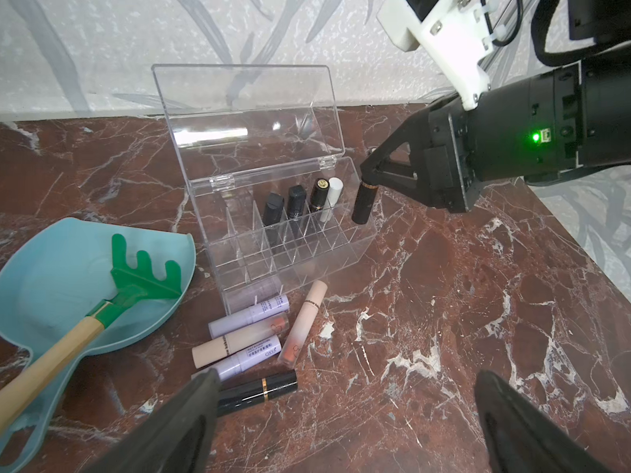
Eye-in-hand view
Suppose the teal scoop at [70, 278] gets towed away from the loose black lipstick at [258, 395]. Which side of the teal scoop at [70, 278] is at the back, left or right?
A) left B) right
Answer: B)
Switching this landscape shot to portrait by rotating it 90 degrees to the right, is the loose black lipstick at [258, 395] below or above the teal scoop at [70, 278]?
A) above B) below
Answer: B)
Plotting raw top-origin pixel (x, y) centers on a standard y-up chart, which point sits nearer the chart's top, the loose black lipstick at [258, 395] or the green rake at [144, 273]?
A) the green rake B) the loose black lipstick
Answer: B)
